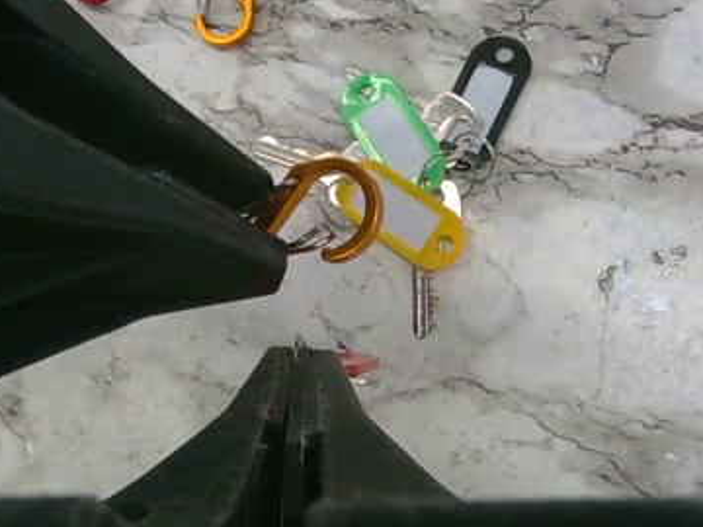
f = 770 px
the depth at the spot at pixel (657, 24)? About 10 inches.
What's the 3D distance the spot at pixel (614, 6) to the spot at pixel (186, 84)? About 6 inches.
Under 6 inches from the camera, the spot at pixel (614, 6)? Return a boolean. False
